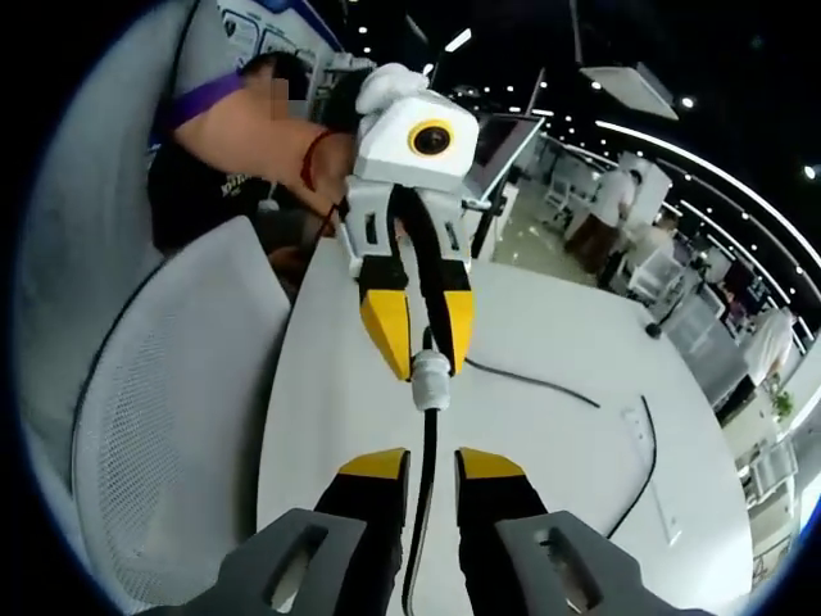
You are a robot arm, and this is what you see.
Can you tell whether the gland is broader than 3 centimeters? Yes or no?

No

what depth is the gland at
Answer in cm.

12.8 centimeters

